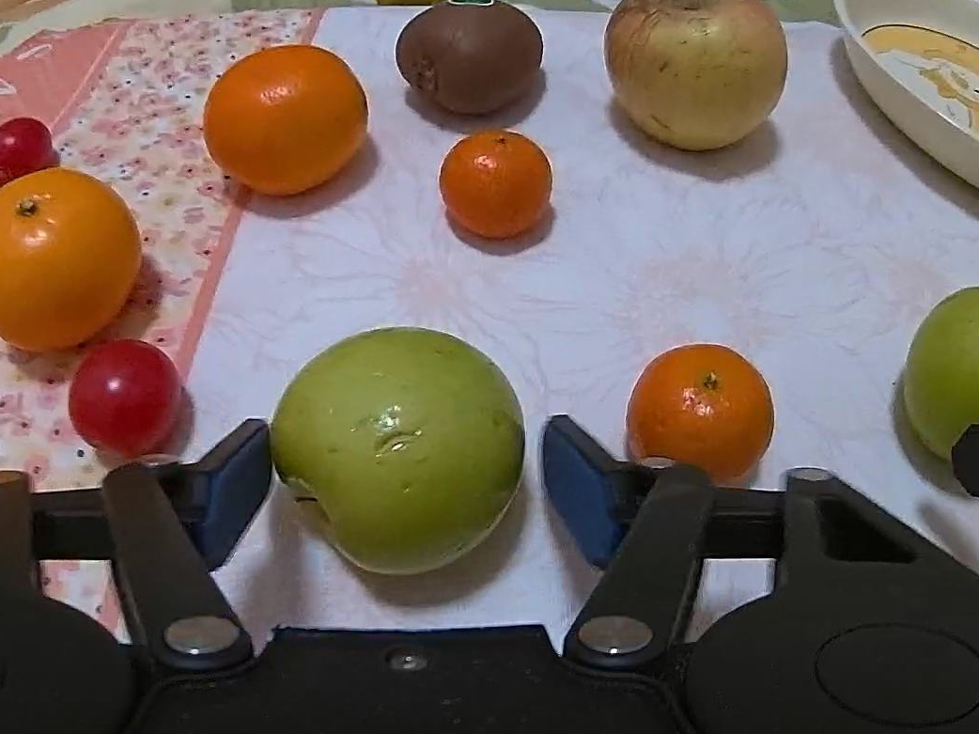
**Question:** To keep a napkin apart from the cream plate near (966, 79), which side of the photo, left or right, should it be placed on?
[A] left [B] right
**Answer:** A

**Question:** With col = 1 - int(2 * x / width), which index would the cream plate near (966, 79) get, column 0 or column 1?
[A] column 1 [B] column 0
**Answer:** B

